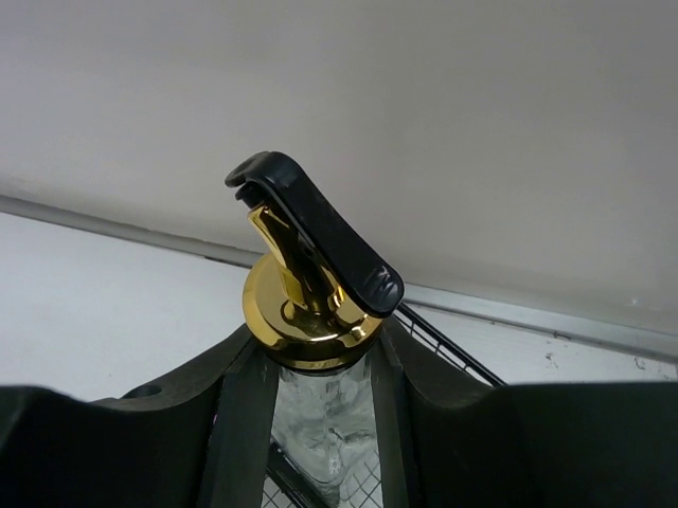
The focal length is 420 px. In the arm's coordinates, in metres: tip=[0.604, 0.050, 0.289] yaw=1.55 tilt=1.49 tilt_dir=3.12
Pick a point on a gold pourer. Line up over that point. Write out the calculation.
Gold pourer: pixel (304, 316)
Where the gripper would land: (345, 452)
Gap right in the image ~ -0.002 m
Gap up in the image ~ -0.025 m (measured in the arm's xy plane; from this camera angle, the point appears above the landing spot)
Image right, in the arm's axes = (cos(yaw), sin(yaw)) = (cos(1.55), sin(1.55)) = (0.021, 1.000)
Image up, in the arm's axes = (-sin(yaw), cos(yaw)) = (-1.000, 0.021)
Move = gap right * image right + gap up * image up = -0.002 * (0.021, 1.000) + (-0.025) * (-1.000, 0.021) = (0.025, -0.003) m
Target = tip + move = (0.604, 0.050) + (0.025, -0.003) = (0.629, 0.047) m
Distance to move = sqrt(0.025**2 + (-0.003)**2) = 0.025 m
Lined up before moving (within 0.02 m)? 0.025 >= 0.02, so no
